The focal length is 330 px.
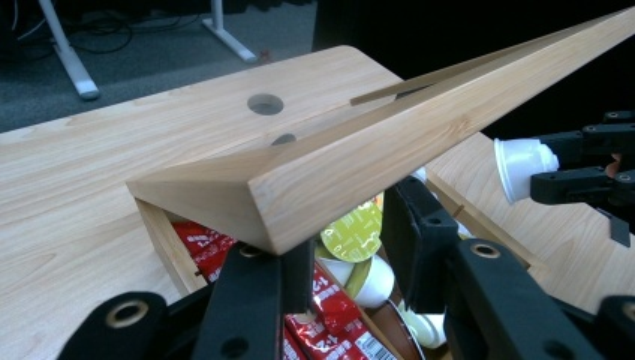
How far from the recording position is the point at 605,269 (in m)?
0.36

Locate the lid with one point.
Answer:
(390,141)

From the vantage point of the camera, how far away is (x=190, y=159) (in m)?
0.36

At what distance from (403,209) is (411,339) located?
0.591 feet

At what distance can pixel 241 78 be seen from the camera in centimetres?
48.3

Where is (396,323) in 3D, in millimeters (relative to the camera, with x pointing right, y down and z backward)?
(57, 104, -236)

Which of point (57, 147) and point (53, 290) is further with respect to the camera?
point (57, 147)

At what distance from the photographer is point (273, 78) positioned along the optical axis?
497 millimetres

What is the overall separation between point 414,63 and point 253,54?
100.8 cm

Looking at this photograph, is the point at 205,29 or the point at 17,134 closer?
the point at 17,134

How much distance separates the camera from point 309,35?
2.12 meters

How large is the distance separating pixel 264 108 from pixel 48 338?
323 mm

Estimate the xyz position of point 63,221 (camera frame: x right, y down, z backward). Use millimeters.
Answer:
(-227, 37, -288)

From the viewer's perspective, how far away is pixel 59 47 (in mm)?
1439

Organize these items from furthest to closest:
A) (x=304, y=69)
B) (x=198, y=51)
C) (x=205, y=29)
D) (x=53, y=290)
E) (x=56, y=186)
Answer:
1. (x=205, y=29)
2. (x=198, y=51)
3. (x=304, y=69)
4. (x=56, y=186)
5. (x=53, y=290)

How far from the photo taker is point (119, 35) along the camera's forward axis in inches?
68.04

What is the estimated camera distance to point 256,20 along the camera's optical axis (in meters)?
2.13

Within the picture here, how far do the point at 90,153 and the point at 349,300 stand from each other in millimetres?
314
